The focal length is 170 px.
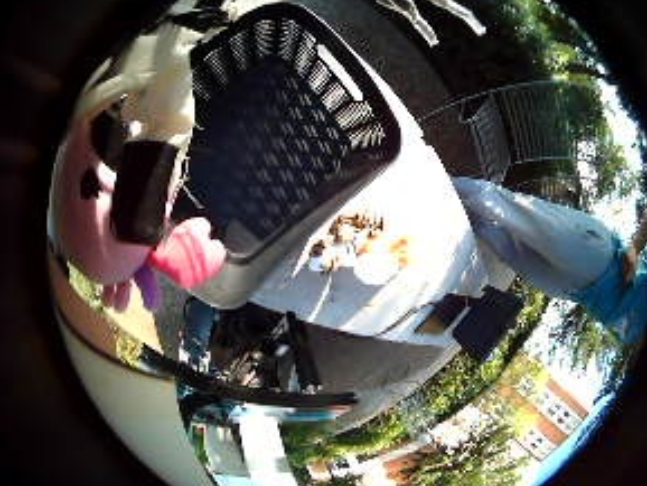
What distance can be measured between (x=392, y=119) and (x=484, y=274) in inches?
41.92

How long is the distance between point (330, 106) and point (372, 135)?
0.100 meters

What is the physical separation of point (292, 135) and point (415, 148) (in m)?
0.295

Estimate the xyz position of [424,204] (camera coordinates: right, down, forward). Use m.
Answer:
(0.276, -0.104, 0.406)

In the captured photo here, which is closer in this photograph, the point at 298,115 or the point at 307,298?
the point at 298,115

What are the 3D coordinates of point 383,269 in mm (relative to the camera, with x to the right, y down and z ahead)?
(131, 61, 355)

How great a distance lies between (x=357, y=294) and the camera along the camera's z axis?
467mm

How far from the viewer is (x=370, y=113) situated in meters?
0.194

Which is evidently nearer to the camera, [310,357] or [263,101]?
[263,101]

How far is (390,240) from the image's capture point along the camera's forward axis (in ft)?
1.145

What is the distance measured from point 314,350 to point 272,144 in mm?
1447

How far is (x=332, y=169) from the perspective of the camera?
307mm

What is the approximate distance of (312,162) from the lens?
29.5 centimetres

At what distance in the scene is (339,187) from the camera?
9.57 inches

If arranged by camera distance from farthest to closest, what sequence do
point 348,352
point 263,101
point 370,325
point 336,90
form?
1. point 348,352
2. point 370,325
3. point 263,101
4. point 336,90

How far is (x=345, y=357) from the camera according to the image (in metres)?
1.414

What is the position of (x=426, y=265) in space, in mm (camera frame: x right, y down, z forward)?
(339, 80, 496)

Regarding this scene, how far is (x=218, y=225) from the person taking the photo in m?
0.302

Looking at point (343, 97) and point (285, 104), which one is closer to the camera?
point (343, 97)

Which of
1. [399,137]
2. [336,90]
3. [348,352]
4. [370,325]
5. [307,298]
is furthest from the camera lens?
[348,352]

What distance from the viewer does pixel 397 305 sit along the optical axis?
537mm

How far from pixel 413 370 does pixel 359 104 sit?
3329 mm

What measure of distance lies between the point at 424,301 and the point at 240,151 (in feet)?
2.418
